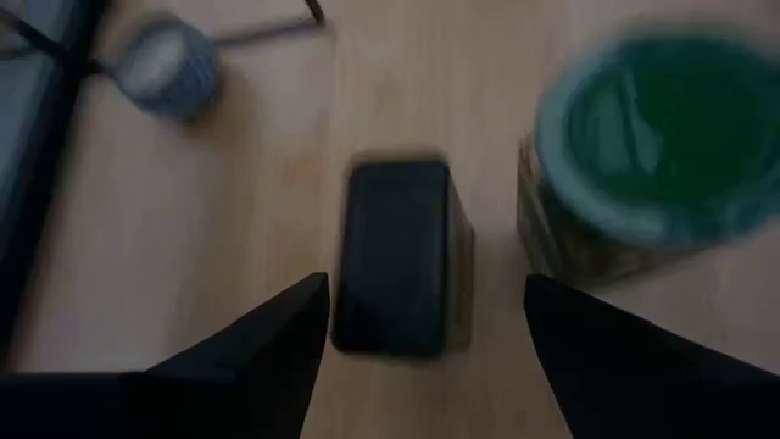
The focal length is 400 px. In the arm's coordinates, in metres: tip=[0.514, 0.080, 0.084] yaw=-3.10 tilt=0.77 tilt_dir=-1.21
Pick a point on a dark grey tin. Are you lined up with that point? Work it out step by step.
Dark grey tin: pixel (396, 255)
Going straight down, the gripper lands at: (429, 291)
Gap right in the picture ~ -0.005 m
Gap up in the picture ~ 0.006 m
Picture right, in the arm's axes = (cos(yaw), sin(yaw)) = (cos(-3.10), sin(-3.10)) = (-0.999, -0.042)
Picture up, in the arm's axes = (-sin(yaw), cos(yaw)) = (0.042, -0.999)
Move = gap right * picture right + gap up * picture up = -0.005 * (-0.999, -0.042) + 0.006 * (0.042, -0.999) = (0.005, -0.006) m
Goal = tip + move = (0.514, 0.080) + (0.005, -0.006) = (0.519, 0.074) m
Length of the move = sqrt(0.005**2 + (-0.006)**2) = 0.008 m
Lined up (within 0.02 m)? 0.008 < 0.02, so yes
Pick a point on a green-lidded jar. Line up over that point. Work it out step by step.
Green-lidded jar: pixel (645, 134)
Going straight down, the gripper lands at: (429, 291)
Gap right in the picture ~ 0.049 m
Gap up in the picture ~ 0.019 m
Picture right, in the arm's axes = (cos(yaw), sin(yaw)) = (cos(-3.10), sin(-3.10)) = (-0.999, -0.042)
Picture up, in the arm's axes = (-sin(yaw), cos(yaw)) = (0.042, -0.999)
Move = gap right * picture right + gap up * picture up = 0.049 * (-0.999, -0.042) + 0.019 * (0.042, -0.999) = (-0.048, -0.021) m
Goal = tip + move = (0.514, 0.080) + (-0.048, -0.021) = (0.466, 0.059) m
Length of the move = sqrt((-0.048)**2 + (-0.021)**2) = 0.052 m
Lined up before the move (within 0.02 m)? 0.052 >= 0.02, so no
